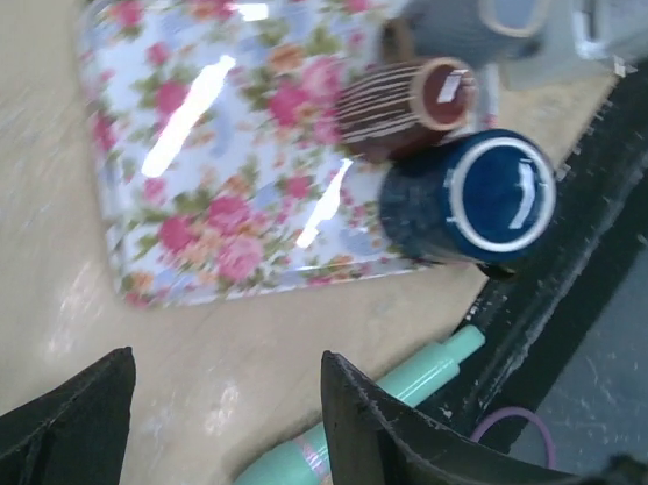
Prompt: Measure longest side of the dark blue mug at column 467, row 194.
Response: Around 4.5 in.

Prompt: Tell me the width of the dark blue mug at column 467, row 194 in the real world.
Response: Around 3.1 in.

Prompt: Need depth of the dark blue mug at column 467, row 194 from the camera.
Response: Around 11.9 in.

